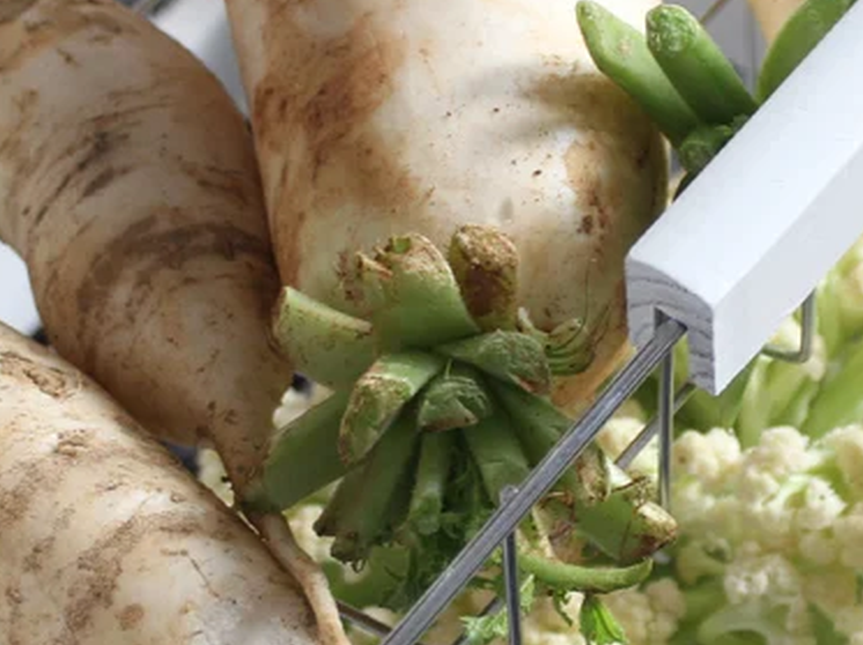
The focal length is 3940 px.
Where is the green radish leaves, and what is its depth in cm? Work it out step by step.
Pixel: (447, 428)
Opposite edges: (341, 267), (614, 641)
Span in the image = sqrt((614 - 341)**2 + (641 - 267)**2) = 463 px
Physical span ~ 7.1 cm
Depth = focal length * physical span / span in the image = 3940 * 7.1 / 463 = 60.4 cm
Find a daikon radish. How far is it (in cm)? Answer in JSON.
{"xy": [422, 54], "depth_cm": 64.4}
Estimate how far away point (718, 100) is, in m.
0.640
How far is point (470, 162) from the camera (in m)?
0.634
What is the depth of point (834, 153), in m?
0.570
